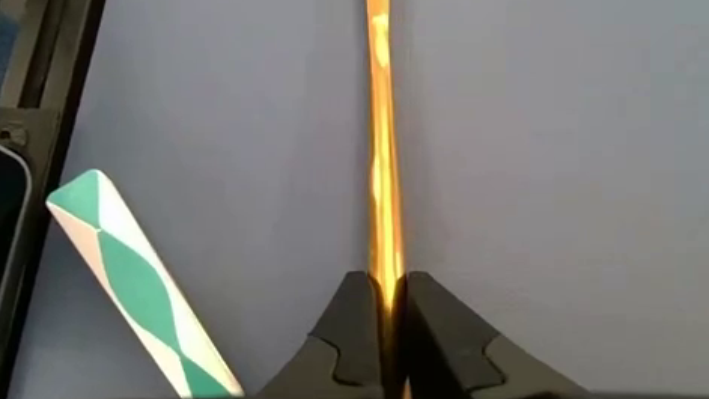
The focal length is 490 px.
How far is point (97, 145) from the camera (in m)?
0.131
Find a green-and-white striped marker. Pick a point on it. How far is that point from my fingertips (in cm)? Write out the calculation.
Where the fingertips would meet: pixel (382, 306), depth ~ 10.9 cm
Green-and-white striped marker: pixel (142, 291), depth ~ 10.9 cm
Ahead = object depth - fingertip depth = 10.9 - 10.9 = 0.0 cm
Right of the fingertips ~ -5.3 cm
Down from the fingertips ~ -0.3 cm
Total distance = sqrt(ahead**2 + right**2 + down**2) = sqrt(0.0**2 + (-5.3)**2 + (-0.3)**2) = 5.3 cm
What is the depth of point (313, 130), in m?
0.129
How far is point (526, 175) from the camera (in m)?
0.123
